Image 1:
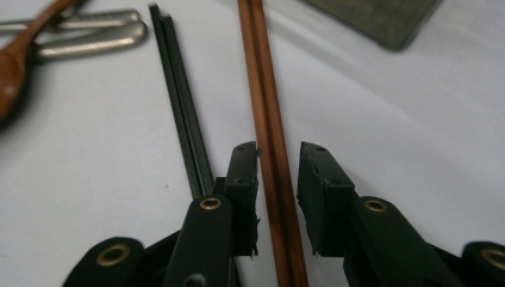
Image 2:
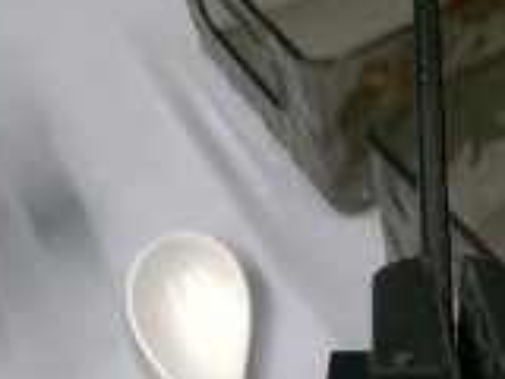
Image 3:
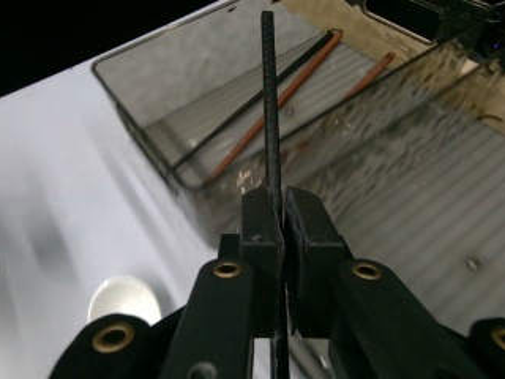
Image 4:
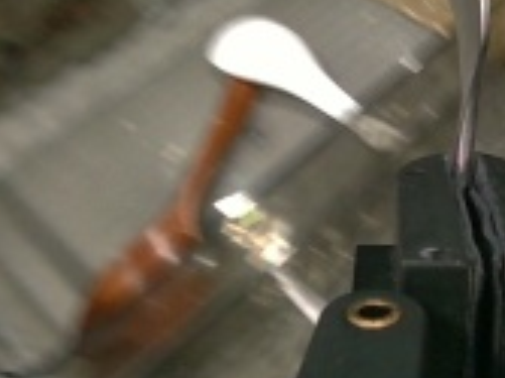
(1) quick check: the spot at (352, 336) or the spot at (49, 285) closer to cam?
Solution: spot at (352, 336)
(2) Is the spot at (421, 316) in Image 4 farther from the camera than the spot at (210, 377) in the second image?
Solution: No
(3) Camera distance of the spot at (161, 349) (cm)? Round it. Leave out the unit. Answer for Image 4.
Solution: 22
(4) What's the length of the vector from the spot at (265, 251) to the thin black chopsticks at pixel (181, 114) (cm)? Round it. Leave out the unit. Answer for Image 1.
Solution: 8
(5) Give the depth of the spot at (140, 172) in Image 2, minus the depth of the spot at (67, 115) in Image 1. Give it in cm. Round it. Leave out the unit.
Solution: 18
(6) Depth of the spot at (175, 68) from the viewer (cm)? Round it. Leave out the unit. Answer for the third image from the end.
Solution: 37
